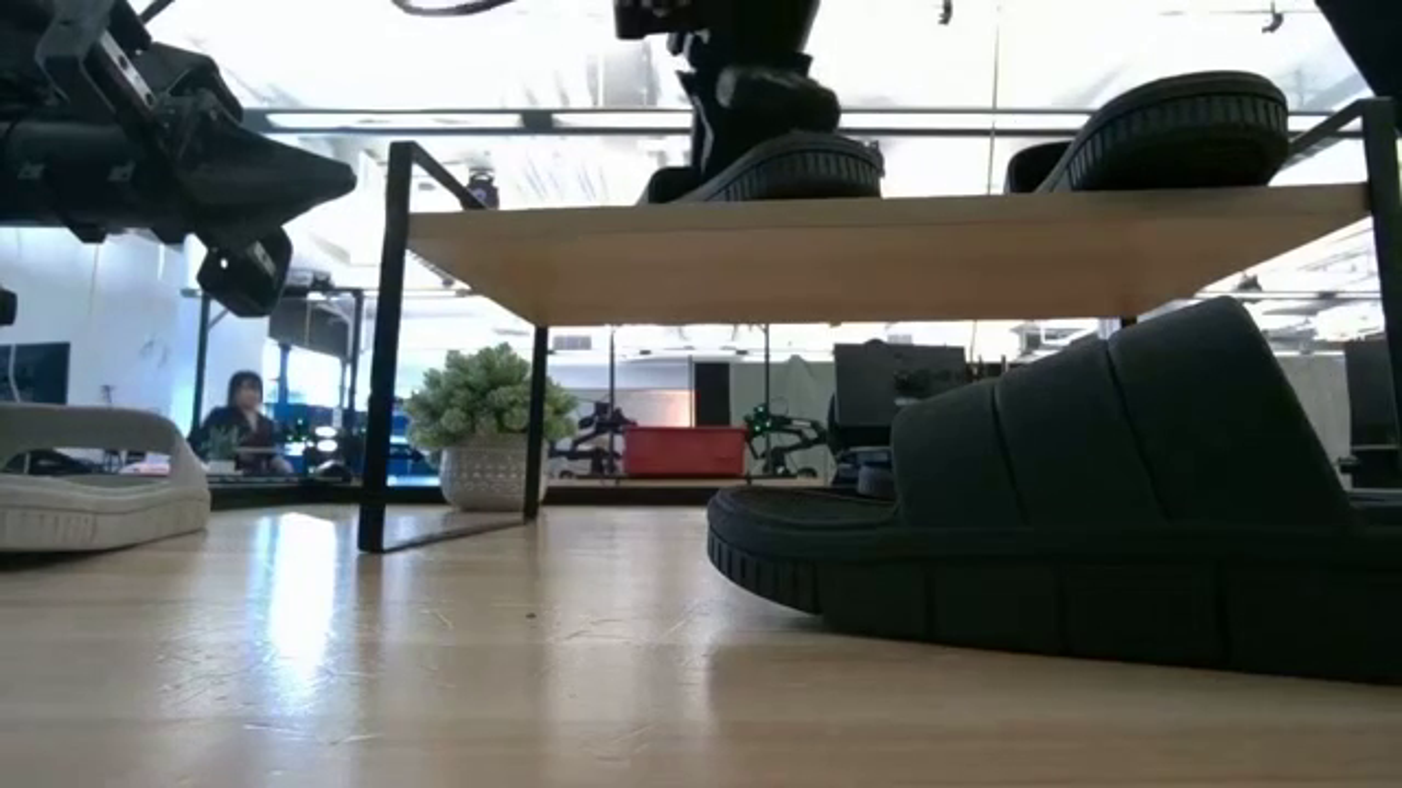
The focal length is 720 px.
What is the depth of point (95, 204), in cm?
37.1
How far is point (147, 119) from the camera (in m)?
0.35
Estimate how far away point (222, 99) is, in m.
0.43
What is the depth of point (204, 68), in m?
0.41
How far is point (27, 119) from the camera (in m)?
0.37
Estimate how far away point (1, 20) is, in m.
0.37
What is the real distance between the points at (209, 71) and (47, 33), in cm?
11.7
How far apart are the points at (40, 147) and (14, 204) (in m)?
0.04
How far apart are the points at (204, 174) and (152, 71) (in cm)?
8.7
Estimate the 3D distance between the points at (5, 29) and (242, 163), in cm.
13.5
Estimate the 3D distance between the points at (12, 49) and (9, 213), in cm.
8.6
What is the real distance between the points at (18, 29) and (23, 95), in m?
0.03
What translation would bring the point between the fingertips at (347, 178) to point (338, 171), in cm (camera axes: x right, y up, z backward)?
-0.2, 0.2, 0.5
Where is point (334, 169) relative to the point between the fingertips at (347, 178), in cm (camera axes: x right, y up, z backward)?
-0.5, 0.3, 0.5
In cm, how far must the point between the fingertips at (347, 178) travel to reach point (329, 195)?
1.4
